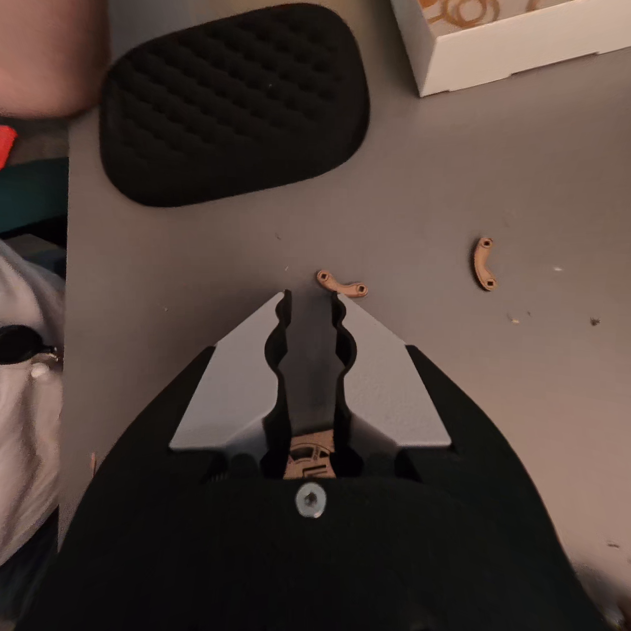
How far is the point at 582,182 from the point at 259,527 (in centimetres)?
22.8

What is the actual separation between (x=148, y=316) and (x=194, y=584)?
161 mm

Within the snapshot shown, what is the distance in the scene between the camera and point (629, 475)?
0.416 ft

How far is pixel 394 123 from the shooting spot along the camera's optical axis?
0.175m

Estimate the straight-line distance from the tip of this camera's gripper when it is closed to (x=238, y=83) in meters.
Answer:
0.147

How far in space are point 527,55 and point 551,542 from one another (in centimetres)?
24.1

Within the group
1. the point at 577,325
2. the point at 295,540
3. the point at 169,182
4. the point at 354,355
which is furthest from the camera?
the point at 169,182

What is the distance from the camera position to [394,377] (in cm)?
8.2

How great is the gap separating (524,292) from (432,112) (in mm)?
129

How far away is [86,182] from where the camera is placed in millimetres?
193

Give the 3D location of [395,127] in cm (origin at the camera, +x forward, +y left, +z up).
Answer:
(17.4, -5.3, 12.3)

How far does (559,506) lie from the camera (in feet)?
0.419

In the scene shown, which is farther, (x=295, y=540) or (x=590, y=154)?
(x=590, y=154)

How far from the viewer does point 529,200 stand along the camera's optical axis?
15.5cm

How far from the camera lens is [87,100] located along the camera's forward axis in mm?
194

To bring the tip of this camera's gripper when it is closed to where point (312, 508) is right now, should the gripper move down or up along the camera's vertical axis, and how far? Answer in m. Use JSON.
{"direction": "down", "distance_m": 0.052}

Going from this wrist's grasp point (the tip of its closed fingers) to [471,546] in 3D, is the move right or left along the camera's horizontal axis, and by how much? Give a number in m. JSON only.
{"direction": "right", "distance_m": 0.028}

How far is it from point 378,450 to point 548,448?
4.91 inches

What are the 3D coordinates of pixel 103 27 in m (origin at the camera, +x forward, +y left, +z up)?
(0.169, 0.136, 0.184)

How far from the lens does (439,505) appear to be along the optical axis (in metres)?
0.049

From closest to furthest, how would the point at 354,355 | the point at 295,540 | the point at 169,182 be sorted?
1. the point at 295,540
2. the point at 354,355
3. the point at 169,182

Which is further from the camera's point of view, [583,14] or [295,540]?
[583,14]

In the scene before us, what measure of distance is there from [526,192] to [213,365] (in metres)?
0.195

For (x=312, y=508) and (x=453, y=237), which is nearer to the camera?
(x=312, y=508)

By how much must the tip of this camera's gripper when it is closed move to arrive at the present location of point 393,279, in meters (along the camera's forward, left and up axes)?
(0.003, -0.048, 0.008)

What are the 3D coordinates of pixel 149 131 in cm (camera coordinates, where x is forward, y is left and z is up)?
(17.2, 10.8, 12.0)

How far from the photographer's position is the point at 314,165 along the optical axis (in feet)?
0.548
